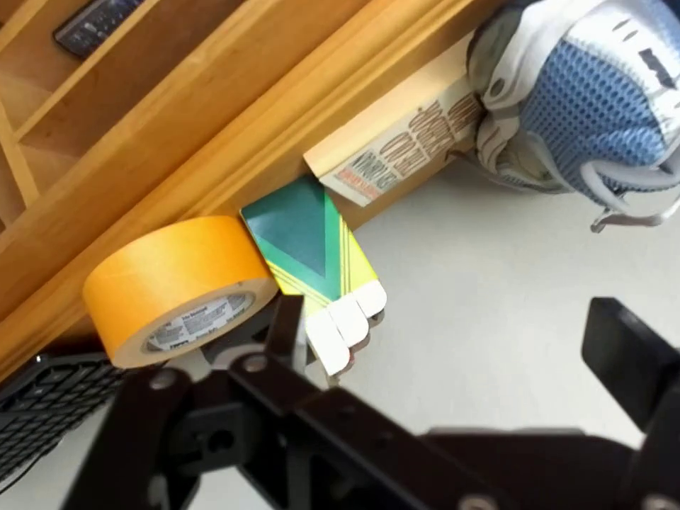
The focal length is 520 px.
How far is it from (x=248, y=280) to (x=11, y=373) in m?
0.205

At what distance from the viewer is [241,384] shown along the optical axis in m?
0.108

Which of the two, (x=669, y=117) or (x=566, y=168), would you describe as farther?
(x=566, y=168)

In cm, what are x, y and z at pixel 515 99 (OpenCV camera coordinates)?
(9.0, -8.0, 26.7)

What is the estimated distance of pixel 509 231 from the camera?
1.617ft

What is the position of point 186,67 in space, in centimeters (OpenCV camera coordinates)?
(-8.8, -10.7, 29.8)

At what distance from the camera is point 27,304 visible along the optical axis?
1.220 ft

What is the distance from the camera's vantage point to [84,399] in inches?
18.23

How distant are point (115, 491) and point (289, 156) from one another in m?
0.251

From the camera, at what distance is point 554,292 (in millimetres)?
473

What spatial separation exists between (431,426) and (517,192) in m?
0.240

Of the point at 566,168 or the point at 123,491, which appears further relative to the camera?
the point at 566,168

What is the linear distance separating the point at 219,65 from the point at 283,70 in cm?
3.8

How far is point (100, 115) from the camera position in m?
0.461

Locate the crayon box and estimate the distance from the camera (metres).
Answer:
(314, 264), 0.326 metres

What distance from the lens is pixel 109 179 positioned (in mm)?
329

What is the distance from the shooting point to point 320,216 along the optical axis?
332 mm

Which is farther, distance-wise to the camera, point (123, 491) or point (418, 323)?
point (418, 323)
